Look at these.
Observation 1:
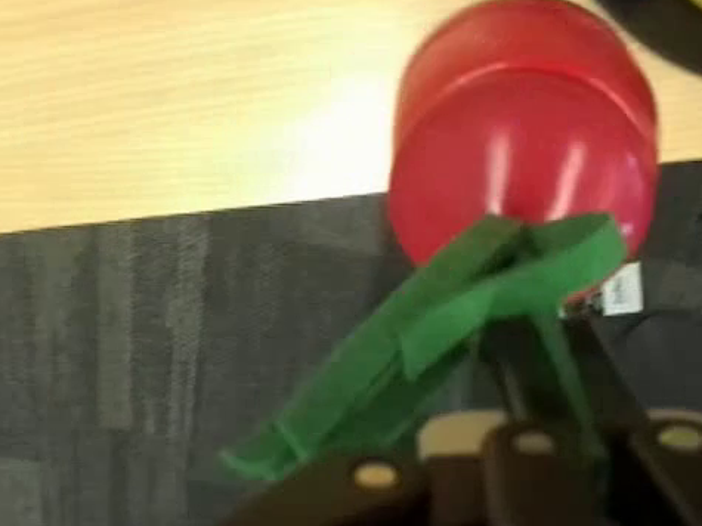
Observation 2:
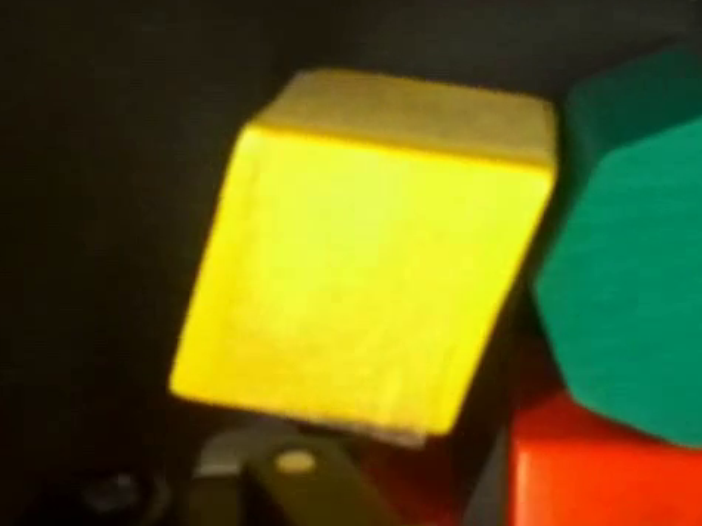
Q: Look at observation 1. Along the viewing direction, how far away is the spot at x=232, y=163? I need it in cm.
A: From the lens, the spot at x=232, y=163 is about 43.0 centimetres away.
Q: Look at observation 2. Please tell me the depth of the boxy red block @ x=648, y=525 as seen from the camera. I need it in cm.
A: The range from the camera to the boxy red block @ x=648, y=525 is 13.3 centimetres.
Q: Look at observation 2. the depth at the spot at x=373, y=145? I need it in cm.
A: The depth at the spot at x=373, y=145 is 11.7 centimetres.
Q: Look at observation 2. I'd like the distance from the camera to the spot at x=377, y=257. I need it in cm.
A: The range from the camera to the spot at x=377, y=257 is 12.2 centimetres.
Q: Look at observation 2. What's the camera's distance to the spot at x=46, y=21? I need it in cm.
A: The spot at x=46, y=21 sits 11.8 centimetres from the camera.
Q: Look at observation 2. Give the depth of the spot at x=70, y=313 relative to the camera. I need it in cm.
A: The spot at x=70, y=313 is at a depth of 14.8 centimetres.
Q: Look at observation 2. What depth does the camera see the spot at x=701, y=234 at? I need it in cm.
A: The camera is separated from the spot at x=701, y=234 by 11.7 centimetres.
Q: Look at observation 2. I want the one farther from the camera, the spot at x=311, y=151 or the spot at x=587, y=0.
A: Depth comparison of the spot at x=311, y=151 and the spot at x=587, y=0: the farther is the spot at x=587, y=0.
